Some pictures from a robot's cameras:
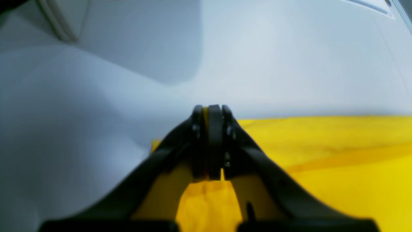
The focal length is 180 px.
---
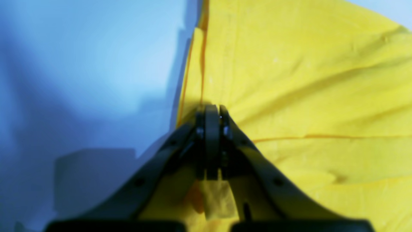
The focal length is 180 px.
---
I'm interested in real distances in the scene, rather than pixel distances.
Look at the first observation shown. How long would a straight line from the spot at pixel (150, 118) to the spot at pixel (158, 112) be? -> About 0.014 metres
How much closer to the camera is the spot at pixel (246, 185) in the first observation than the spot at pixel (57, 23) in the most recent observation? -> 0.036 metres
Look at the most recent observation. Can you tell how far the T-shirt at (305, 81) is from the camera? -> About 0.143 metres
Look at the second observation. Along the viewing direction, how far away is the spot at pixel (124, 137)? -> About 0.124 metres
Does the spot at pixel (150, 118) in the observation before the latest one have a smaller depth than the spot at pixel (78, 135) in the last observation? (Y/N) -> N
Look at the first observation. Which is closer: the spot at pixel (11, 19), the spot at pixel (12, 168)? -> The spot at pixel (12, 168)
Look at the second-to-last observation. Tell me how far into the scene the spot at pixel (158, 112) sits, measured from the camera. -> About 0.238 metres
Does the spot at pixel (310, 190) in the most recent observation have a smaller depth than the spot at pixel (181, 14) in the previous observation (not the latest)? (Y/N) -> Y
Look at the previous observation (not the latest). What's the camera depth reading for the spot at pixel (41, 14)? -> About 0.271 metres
